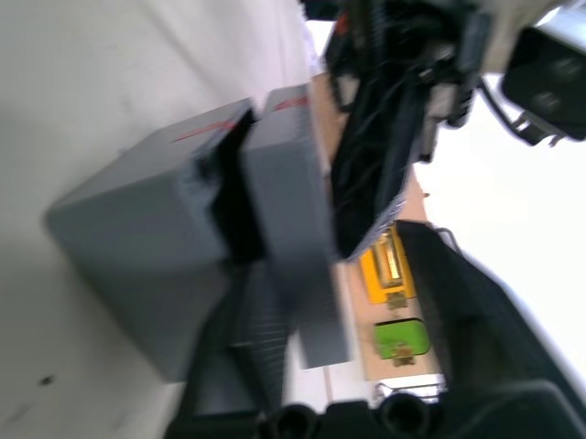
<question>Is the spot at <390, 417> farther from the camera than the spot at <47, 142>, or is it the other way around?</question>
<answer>The spot at <47, 142> is farther.</answer>
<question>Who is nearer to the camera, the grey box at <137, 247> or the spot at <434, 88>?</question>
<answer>The grey box at <137, 247>, by the look of it.</answer>
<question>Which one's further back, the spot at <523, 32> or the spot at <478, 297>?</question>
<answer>The spot at <523, 32> lies farther out.</answer>
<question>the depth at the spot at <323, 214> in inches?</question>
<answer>The spot at <323, 214> sits about 3.3 inches away.</answer>
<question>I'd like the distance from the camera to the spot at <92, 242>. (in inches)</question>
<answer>Its depth is about 3.5 inches.</answer>
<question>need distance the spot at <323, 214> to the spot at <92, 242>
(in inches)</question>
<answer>About 2.3 inches apart.</answer>
